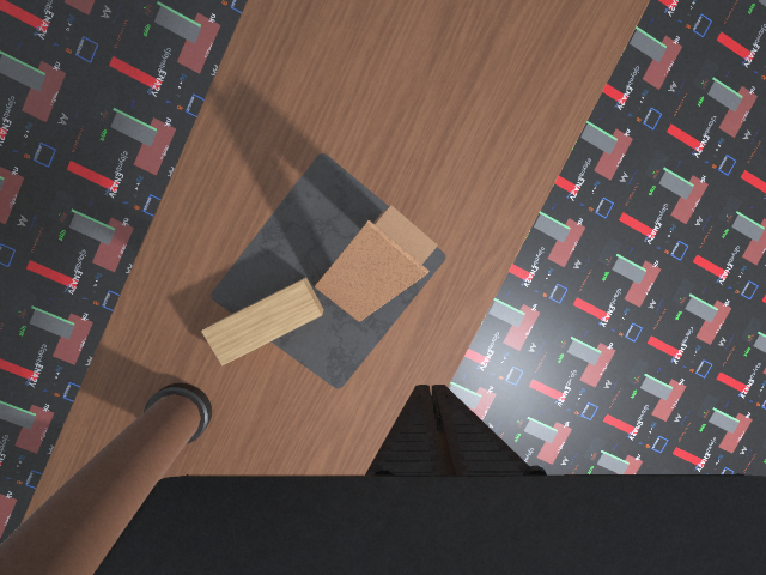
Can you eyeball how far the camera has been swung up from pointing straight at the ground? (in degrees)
about 9 degrees

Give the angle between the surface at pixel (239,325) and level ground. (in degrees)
about 0 degrees

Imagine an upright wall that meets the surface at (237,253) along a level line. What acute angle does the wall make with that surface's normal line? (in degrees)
about 1 degree

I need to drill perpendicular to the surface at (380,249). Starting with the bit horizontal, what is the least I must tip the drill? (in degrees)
about 37 degrees

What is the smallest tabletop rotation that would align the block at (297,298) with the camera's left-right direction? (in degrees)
about 26 degrees

